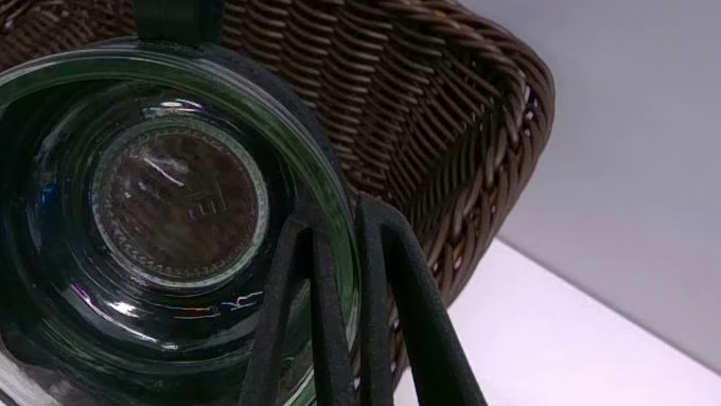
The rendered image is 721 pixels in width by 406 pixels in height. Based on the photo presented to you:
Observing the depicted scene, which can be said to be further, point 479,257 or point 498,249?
point 498,249

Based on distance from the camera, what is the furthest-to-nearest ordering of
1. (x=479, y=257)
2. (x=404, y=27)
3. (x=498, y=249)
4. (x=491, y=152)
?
(x=498, y=249) > (x=404, y=27) > (x=491, y=152) > (x=479, y=257)

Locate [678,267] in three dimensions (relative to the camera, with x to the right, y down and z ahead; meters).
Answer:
(0.129, 0.027, 0.298)

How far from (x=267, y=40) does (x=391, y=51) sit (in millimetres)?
61

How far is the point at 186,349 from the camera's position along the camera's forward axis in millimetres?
121

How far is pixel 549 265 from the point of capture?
1.113 ft

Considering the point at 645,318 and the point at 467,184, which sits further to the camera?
the point at 645,318

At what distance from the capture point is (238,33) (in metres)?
0.313

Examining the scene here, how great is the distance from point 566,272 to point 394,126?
11.1 centimetres

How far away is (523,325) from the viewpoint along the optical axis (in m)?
0.322

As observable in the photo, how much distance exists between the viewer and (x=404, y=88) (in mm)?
288

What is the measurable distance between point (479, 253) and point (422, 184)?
0.084 meters

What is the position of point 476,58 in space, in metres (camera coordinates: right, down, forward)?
(0.041, -0.052, 0.263)

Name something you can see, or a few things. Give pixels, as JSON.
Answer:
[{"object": "glass dish", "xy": [125, 260]}]

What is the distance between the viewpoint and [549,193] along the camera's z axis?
31.1cm

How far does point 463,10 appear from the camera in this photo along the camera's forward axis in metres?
0.266

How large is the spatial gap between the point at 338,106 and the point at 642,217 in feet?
0.438

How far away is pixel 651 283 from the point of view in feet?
1.024
